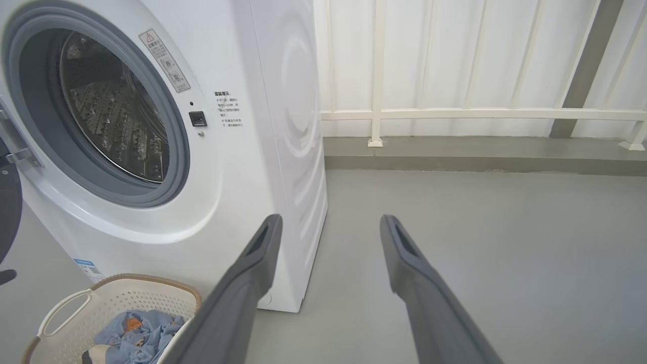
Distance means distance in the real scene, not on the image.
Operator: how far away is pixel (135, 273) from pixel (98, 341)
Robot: 144 millimetres
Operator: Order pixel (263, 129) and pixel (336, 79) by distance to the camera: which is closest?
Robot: pixel (263, 129)
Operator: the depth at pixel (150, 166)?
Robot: 575 millimetres
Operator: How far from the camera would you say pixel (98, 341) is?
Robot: 494 millimetres
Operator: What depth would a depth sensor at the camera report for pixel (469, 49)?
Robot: 986 millimetres
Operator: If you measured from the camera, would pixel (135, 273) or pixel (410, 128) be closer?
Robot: pixel (135, 273)
